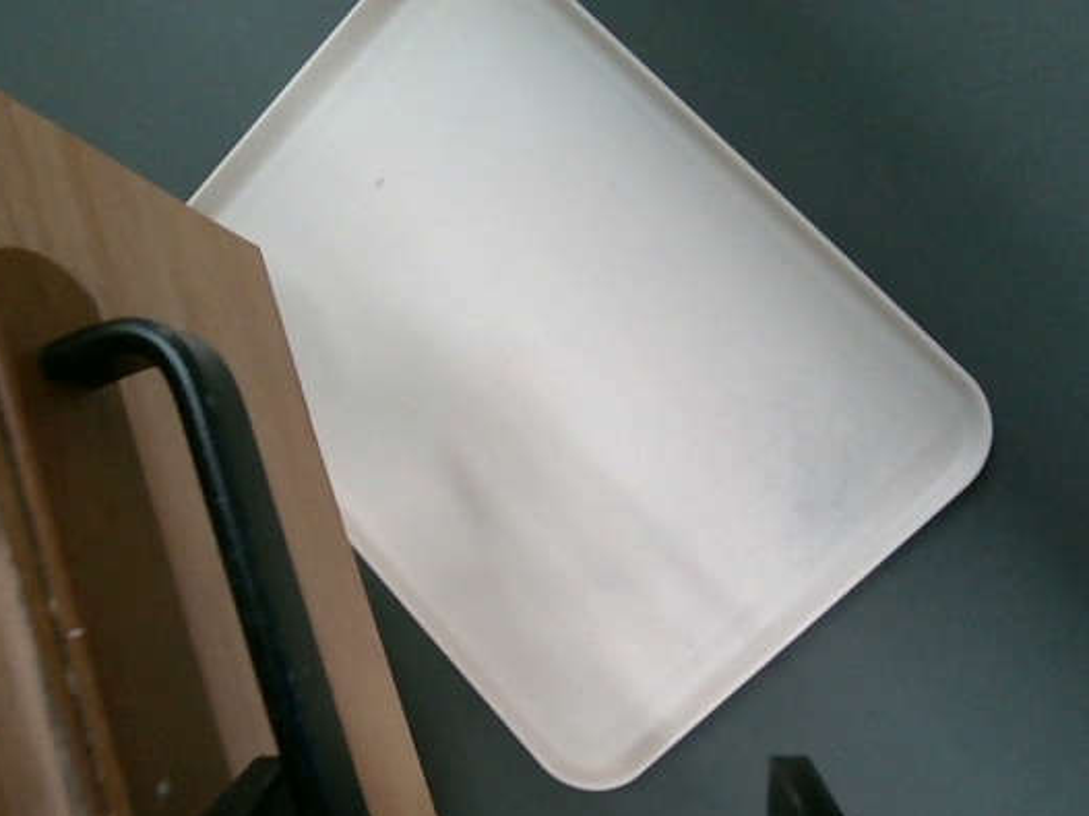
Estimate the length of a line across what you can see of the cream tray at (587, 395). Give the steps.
True span ≈ 38.8 cm
Opposite edges: (307, 64), (806, 627)
Span in the image = √((806 - 307)² + (627 - 64)²) = 752 px
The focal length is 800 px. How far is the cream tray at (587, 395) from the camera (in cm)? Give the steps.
Distance from the camera = focal length × true span / span in the image = 800 × 38.8 / 752 = 41.3 cm
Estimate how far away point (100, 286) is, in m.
0.182
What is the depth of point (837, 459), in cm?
37.3
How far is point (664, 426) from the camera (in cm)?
38.9
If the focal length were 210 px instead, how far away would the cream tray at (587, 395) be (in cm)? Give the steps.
Distance from the camera = focal length × true span / span in the image = 210 × 38.8 / 752 = 10.8 cm
